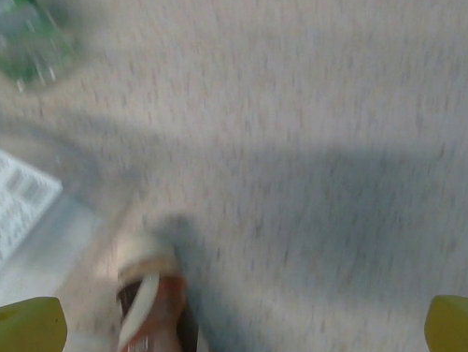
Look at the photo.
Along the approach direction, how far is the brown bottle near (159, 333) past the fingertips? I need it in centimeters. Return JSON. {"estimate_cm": 5.0}
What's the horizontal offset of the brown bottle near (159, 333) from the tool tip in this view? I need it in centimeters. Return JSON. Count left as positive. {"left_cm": 3.8}
